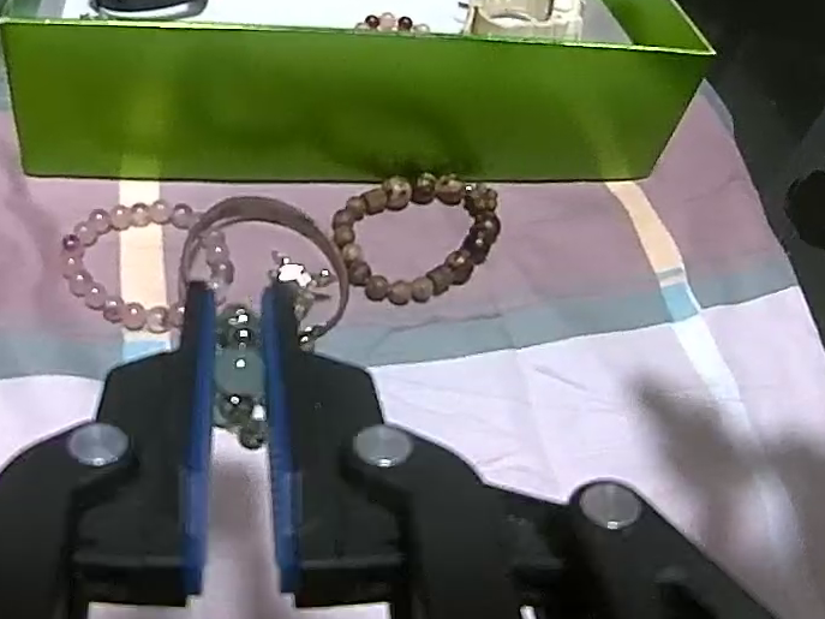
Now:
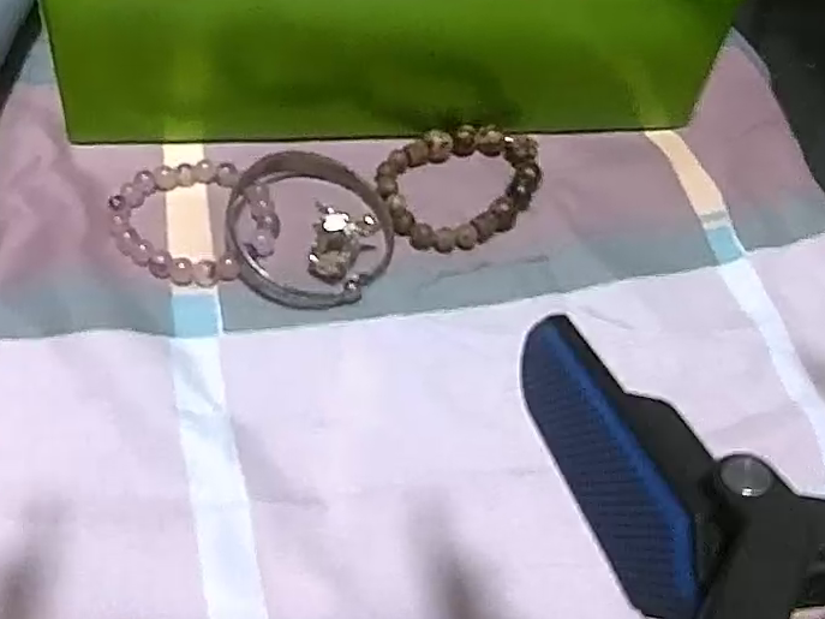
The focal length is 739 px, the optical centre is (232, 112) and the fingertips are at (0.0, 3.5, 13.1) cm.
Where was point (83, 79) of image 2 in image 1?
[40, 112]
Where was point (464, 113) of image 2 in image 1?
[424, 161]
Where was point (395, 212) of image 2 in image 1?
[351, 262]
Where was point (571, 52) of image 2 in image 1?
[536, 103]
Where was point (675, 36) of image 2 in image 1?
[643, 91]
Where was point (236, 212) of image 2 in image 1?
[191, 257]
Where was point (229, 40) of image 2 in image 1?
[190, 79]
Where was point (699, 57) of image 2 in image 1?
[666, 111]
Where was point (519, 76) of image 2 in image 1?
[482, 125]
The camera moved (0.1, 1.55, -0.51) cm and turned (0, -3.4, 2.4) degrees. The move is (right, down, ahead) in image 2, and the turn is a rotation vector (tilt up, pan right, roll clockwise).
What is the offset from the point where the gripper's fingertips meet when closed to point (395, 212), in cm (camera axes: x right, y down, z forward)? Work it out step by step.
In image 1: (351, 262)
Lens distortion: small
With the camera's turn undone = (351, 262) rotated by (0, 3.4, -2.4) degrees = (403, 258)
Disparity in y = 258 − 212 = 46 px
Pixels from centre = 258 − 112 = 146 px
Depth = (focal length × move down − pixels from centre × move ahead) / disparity = (739 × 1.55 − 146 × (-0.51)) / 46 = (1145.45 − (-74.46)) / 46 = 1219.91 / 46 = 26.5 cm
Right of the camera ≈ 6.0 cm
Down from the camera ≈ 3.7 cm
From the fingertips = (right, down, depth) − fingertips = (6.0, 3.7, 26.5) − (0.0, 3.5, 13.1) = (6.0, 0.2, 13.4) cm
Between the fingers? no
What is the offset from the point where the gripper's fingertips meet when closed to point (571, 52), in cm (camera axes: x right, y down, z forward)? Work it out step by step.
In image 1: (536, 103)
Lens distortion: too large to triangulate
Depth ≈ 26.1 cm
Right of the camera ≈ 12.9 cm
Down from the camera ≈ -2.3 cm
From the fingertips = (right, down, depth) − fingertips = (12.9, -2.3, 26.1) − (0.0, 3.5, 13.1) = (12.9, -5.8, 13.0) cm
Between the fingers? no
